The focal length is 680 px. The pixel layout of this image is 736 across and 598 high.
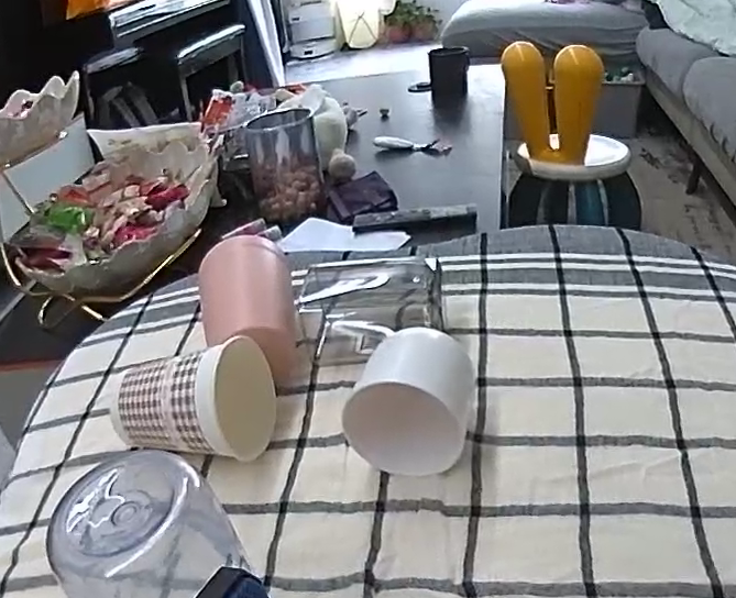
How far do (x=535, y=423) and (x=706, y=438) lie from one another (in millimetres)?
104

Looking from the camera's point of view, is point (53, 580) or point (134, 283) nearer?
point (53, 580)

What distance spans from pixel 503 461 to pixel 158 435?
0.209m

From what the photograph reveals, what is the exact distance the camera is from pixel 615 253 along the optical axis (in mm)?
545

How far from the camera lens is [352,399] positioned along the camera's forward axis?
0.357 meters

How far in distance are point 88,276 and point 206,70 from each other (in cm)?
254.9

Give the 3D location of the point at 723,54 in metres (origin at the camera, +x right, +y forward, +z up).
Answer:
(0.920, 1.587, 0.705)

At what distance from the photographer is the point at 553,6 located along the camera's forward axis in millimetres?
2417

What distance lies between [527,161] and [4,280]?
1646mm

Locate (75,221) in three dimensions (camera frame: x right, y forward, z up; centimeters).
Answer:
(-37.9, 80.9, 10.5)

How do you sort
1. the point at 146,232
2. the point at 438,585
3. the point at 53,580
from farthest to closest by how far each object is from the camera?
1. the point at 146,232
2. the point at 53,580
3. the point at 438,585

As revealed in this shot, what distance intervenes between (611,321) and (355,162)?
0.730m

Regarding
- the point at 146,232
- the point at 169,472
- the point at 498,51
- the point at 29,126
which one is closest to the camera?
the point at 169,472

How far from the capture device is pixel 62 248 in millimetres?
763

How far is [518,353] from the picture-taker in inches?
17.77

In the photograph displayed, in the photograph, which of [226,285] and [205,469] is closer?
[205,469]

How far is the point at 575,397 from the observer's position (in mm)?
404

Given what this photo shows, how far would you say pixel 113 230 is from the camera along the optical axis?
79.2 cm

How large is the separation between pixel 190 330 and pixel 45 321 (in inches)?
15.66

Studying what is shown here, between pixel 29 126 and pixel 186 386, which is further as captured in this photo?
pixel 29 126

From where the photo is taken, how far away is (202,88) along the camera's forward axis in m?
3.032

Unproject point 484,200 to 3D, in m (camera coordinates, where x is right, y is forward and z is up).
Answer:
(0.155, 0.908, 0.135)

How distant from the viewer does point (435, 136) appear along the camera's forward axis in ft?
3.922
